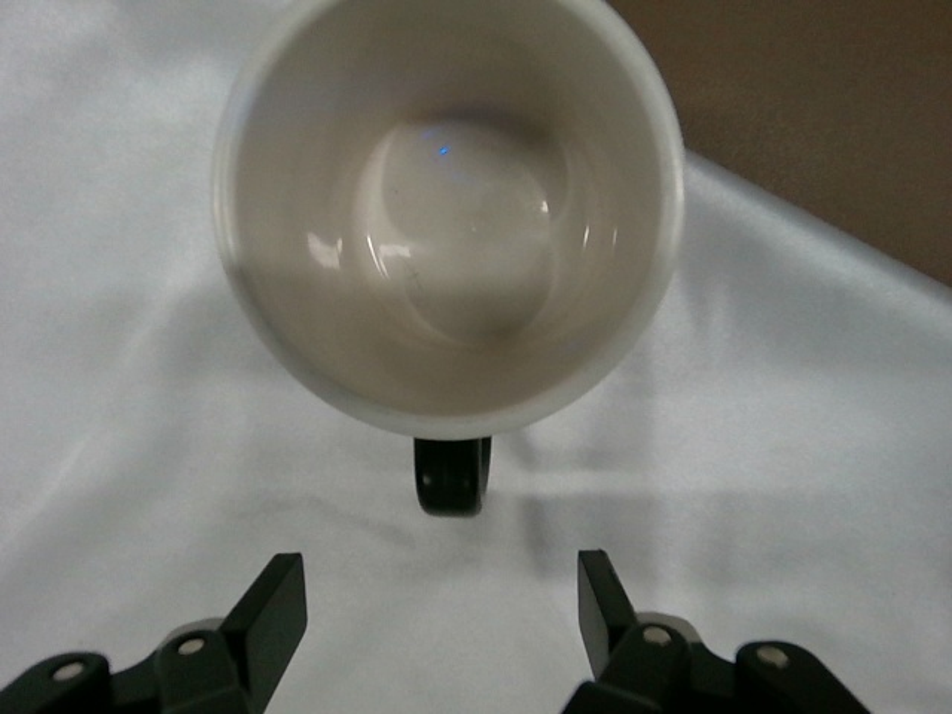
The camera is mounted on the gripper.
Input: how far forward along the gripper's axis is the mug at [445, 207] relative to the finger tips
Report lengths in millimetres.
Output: Approx. 42 millimetres.
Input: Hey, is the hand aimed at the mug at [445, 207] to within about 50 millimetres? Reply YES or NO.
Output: NO.
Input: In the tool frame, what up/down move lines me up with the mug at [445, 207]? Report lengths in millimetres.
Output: 107 millimetres up.
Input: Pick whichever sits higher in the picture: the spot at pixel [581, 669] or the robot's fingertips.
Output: The robot's fingertips.
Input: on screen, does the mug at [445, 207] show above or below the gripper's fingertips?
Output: Above.
